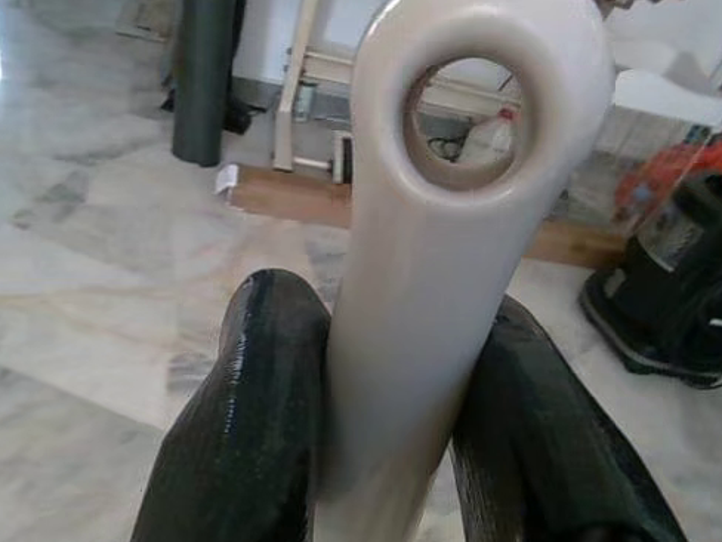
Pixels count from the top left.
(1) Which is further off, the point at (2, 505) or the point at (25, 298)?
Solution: The point at (25, 298) is further away.
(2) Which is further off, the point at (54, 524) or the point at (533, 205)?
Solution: The point at (54, 524) is further away.
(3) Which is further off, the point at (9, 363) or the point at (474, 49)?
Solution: The point at (9, 363) is further away.
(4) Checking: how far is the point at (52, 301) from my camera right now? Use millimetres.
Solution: It's about 1056 millimetres away.
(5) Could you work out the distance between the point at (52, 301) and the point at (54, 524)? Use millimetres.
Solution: roughly 415 millimetres
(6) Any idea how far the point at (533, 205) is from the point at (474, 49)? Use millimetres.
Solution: Straight line: 17 millimetres.
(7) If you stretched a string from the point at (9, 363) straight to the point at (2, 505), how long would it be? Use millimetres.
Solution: My estimate is 237 millimetres.
